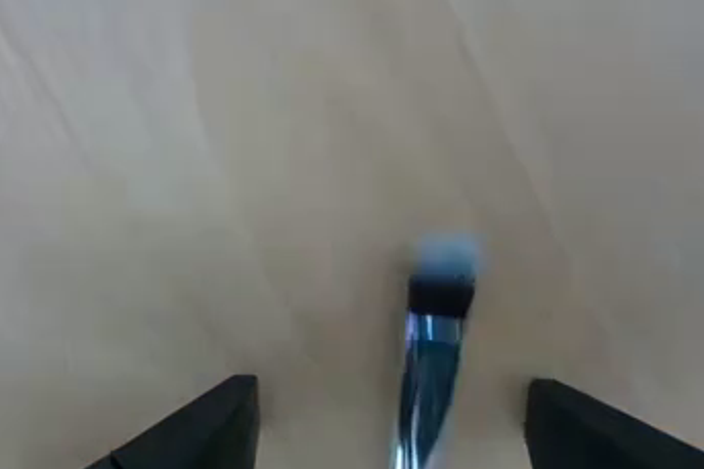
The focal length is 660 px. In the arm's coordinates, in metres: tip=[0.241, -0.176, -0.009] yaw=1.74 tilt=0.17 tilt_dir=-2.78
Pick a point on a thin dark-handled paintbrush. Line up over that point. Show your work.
Thin dark-handled paintbrush: pixel (416, 406)
Spot straight below the gripper: (390, 404)
Offset right in the picture ~ 0.004 m
Offset up in the picture ~ 0.000 m
Picture right, in the arm's axes = (cos(yaw), sin(yaw)) = (cos(1.74), sin(1.74)) = (-0.168, 0.986)
Picture up, in the arm's axes = (-sin(yaw), cos(yaw)) = (-0.986, -0.168)
Move = offset right * picture right + offset up * picture up = 0.004 * (-0.168, 0.986) + 0.000 * (-0.986, -0.168) = (-0.001, 0.004) m
New position = tip + move = (0.241, -0.176) + (-0.001, 0.004) = (0.240, -0.172) m
Length of the move = sqrt((-0.001)**2 + 0.004**2) = 0.004 m
Lined up before the move (within 0.02 m)? 0.004 < 0.02, so yes
